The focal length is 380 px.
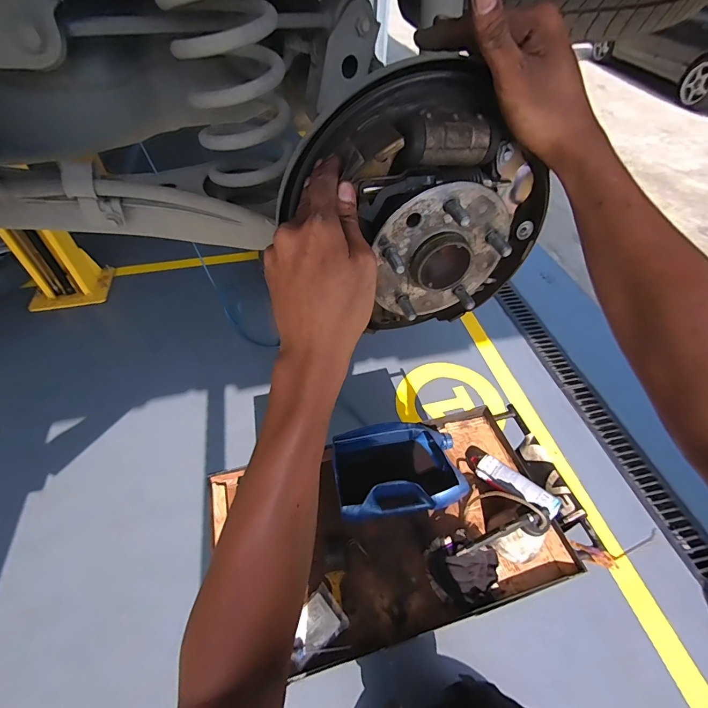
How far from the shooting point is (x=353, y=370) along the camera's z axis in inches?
86.67

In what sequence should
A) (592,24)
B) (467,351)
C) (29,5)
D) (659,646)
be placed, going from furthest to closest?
(467,351) > (659,646) > (592,24) > (29,5)

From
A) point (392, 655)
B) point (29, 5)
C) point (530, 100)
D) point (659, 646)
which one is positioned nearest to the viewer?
point (530, 100)

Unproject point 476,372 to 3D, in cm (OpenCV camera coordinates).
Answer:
(72.1, 10.9, 221.8)

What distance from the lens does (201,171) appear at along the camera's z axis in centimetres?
53.1

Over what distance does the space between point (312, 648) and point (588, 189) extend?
892 millimetres

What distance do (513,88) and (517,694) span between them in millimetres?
1854

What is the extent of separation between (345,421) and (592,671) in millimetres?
1399

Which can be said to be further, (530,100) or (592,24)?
(592,24)

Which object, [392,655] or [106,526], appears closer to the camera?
[392,655]

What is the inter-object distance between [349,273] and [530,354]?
7.593 ft

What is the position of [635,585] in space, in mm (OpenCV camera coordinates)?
(1164, 960, 1560)

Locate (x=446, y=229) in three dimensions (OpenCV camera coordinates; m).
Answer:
(0.088, -0.117, 0.357)

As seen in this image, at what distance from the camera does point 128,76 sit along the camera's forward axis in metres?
0.53

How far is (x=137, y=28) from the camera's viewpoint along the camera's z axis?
17.85 inches

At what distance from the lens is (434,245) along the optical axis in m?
0.36

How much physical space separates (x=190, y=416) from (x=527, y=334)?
2.10 meters

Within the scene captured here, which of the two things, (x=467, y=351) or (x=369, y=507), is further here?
(x=467, y=351)

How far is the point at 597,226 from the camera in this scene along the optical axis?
309mm

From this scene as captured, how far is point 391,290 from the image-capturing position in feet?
1.31

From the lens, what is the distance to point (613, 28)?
0.67 meters

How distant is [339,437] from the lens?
98.4 centimetres
